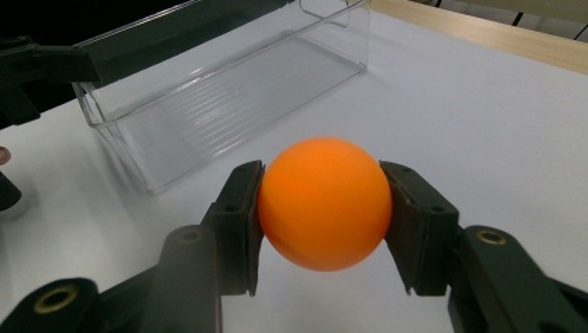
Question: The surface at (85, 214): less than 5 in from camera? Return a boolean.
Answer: False

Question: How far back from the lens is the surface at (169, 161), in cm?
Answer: About 27.0 cm

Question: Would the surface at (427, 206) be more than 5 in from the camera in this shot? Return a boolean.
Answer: False

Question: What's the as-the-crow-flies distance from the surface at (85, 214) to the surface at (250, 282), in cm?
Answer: About 23.4 cm

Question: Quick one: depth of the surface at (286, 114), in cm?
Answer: About 29.6 cm

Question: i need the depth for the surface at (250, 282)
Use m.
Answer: About 0.077 m

